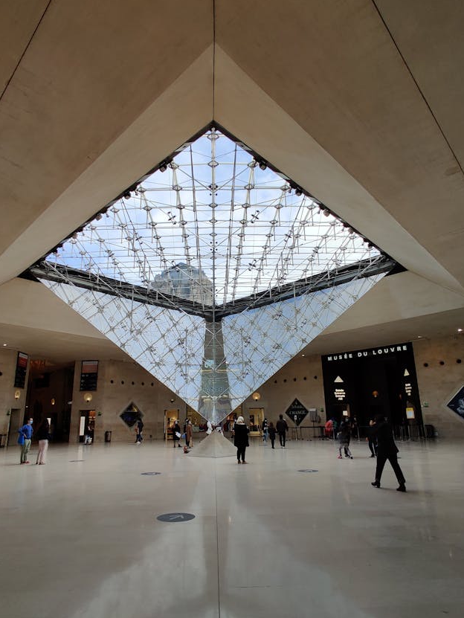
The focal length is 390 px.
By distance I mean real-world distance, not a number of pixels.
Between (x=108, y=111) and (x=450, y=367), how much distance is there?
23153 mm

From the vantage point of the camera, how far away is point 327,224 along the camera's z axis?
598 inches

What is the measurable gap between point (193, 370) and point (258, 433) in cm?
1190

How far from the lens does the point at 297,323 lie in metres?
20.3

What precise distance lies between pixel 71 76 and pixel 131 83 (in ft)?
2.82

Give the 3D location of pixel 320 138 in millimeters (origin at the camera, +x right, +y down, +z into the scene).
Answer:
(1495, -2874, 6823)

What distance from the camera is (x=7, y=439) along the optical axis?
21344mm

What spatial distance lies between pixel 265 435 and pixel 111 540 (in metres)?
20.1

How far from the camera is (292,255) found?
1835cm

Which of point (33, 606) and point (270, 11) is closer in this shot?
point (33, 606)

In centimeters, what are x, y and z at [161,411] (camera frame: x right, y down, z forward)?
(-519, 757, 2867)

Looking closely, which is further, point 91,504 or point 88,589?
point 91,504

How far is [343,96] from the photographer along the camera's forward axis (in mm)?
5830

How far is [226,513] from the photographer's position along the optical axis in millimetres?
5375

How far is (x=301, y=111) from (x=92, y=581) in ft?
21.7

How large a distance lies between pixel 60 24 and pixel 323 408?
26771 millimetres

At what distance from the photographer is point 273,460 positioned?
1245cm

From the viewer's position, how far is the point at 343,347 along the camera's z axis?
2623 centimetres

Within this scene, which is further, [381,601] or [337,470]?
[337,470]

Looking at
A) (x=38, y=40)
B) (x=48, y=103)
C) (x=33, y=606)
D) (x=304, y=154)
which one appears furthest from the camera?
(x=304, y=154)

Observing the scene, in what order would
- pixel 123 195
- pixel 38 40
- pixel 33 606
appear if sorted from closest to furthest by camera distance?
1. pixel 33 606
2. pixel 38 40
3. pixel 123 195

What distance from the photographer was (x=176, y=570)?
10.9ft

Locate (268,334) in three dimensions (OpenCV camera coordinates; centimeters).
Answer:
(192, 138, 2132)
